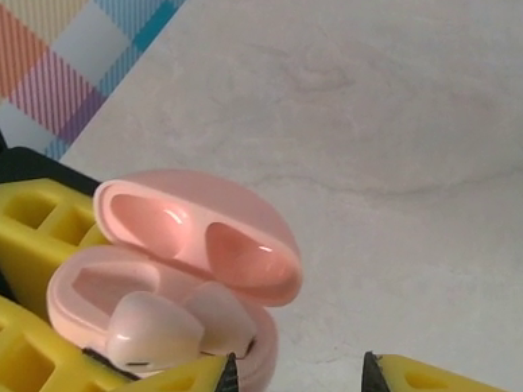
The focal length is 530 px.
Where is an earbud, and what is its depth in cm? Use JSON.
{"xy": [229, 326], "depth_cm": 10.0}
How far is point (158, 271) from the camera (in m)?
0.111
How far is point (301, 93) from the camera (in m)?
0.566
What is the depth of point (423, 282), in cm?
41.5
